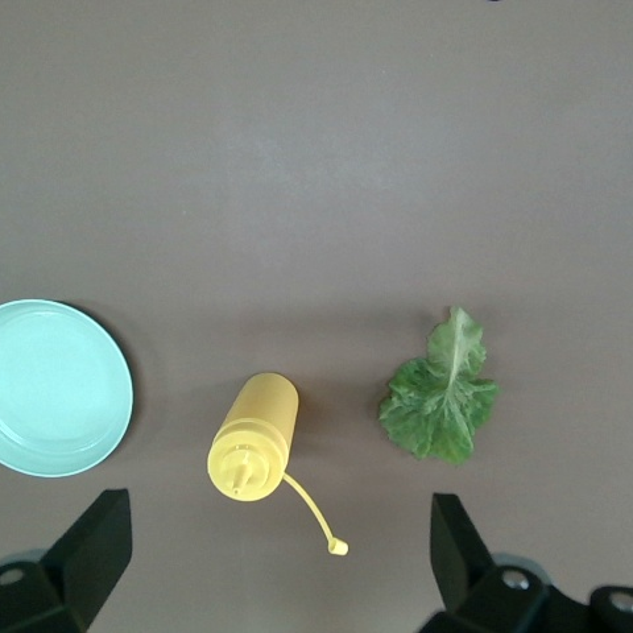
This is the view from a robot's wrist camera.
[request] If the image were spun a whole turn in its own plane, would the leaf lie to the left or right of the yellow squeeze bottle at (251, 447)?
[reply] Right
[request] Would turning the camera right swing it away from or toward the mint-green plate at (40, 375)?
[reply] Away from
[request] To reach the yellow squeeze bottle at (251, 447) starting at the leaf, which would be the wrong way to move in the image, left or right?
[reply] Right
